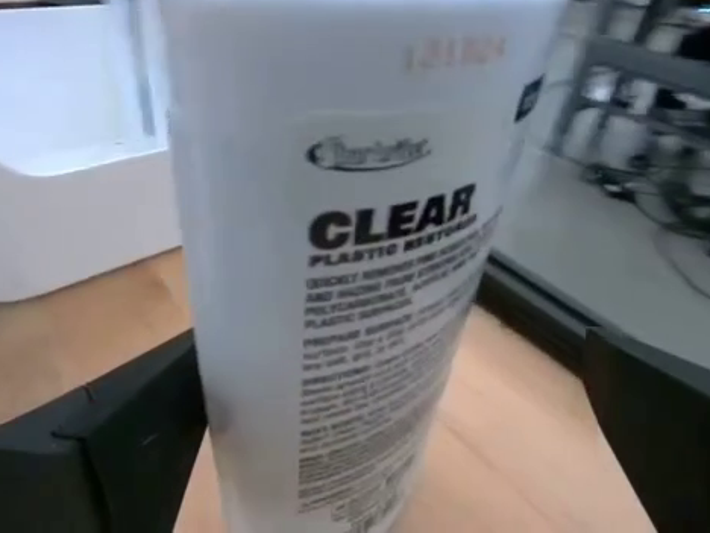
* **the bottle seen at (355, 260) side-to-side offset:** 1.1 cm to the left
